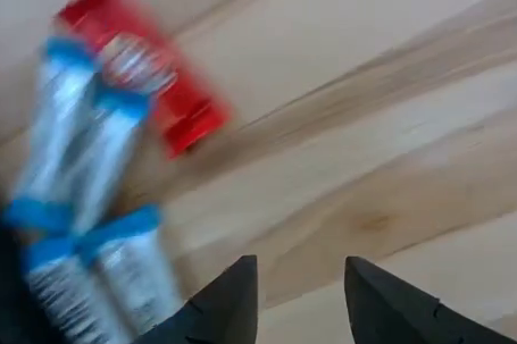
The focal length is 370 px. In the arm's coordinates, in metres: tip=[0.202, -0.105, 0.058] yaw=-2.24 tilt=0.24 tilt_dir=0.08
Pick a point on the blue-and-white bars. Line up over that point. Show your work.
Blue-and-white bars: pixel (83, 227)
Going straight down, the gripper lands at: (314, 221)
Error right in the picture ≈ -0.116 m
Error up in the picture ≈ -0.004 m
Picture right, in the arm's axes = (cos(yaw), sin(yaw)) = (cos(-2.24), sin(-2.24)) = (-0.620, -0.784)
Picture up, in the arm's axes = (-sin(yaw), cos(yaw)) = (0.784, -0.620)
Move = error right × picture right + error up × picture up = -0.116 × (-0.620, -0.784) + (-0.004) × (0.784, -0.620) = (0.069, 0.093) m
Target = tip + move = (0.202, -0.105) + (0.069, 0.093) = (0.271, -0.012) m
Distance to move = √(0.069² + 0.093²) = 0.116 m
Already lined up (within 0.02 m)? 0.116 ≥ 0.02, so no
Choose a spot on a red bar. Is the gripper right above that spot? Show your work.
Red bar: pixel (148, 74)
Going straight down, the gripper lands at: (314, 221)
Error right in the picture ≈ -0.078 m
Error up in the picture ≈ 0.070 m
Picture right, in the arm's axes = (cos(yaw), sin(yaw)) = (cos(-2.24), sin(-2.24)) = (-0.620, -0.784)
Picture up, in the arm's axes = (-sin(yaw), cos(yaw)) = (0.784, -0.620)
Move = error right × picture right + error up × picture up = -0.078 × (-0.620, -0.784) + 0.070 × (0.784, -0.620) = (0.103, 0.018) m
Target = tip + move = (0.202, -0.105) + (0.103, 0.018) = (0.305, -0.087) m
Distance to move = √(0.103² + 0.018²) = 0.105 m
Lined up (within 0.02 m)? 0.105 ≥ 0.02, so no
